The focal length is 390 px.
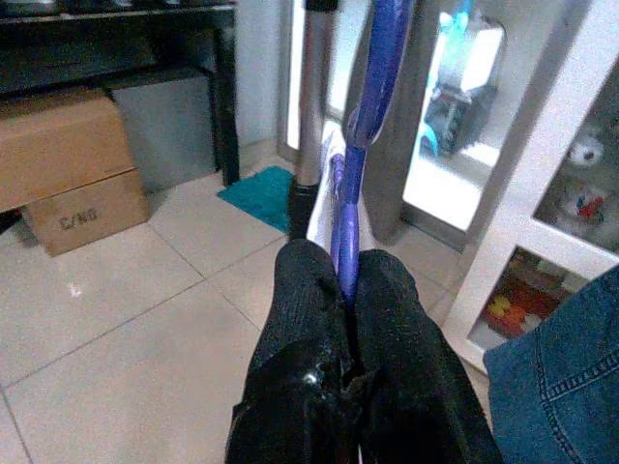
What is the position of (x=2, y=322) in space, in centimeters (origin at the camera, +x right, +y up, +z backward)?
(-81.1, -25.7, -102.5)

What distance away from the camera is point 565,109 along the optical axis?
62.2cm

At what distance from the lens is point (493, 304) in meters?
0.98

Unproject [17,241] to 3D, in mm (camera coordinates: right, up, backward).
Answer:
(-955, -53, -1269)

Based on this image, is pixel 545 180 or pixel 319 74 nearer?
pixel 319 74

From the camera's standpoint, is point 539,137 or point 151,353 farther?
point 151,353

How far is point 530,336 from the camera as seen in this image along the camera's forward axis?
0.43m

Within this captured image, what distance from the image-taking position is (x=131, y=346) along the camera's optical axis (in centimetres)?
97.3

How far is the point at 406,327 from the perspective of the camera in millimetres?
65

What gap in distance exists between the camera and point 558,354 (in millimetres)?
373

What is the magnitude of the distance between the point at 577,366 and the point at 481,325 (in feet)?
2.23

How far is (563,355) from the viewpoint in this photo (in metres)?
0.37

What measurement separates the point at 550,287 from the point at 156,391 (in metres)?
0.90

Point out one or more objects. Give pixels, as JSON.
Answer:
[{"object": "purple hanger", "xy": [363, 116]}]

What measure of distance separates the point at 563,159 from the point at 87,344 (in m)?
1.12

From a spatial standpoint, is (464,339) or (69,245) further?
(69,245)

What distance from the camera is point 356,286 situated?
0.269 ft

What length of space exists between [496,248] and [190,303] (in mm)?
794
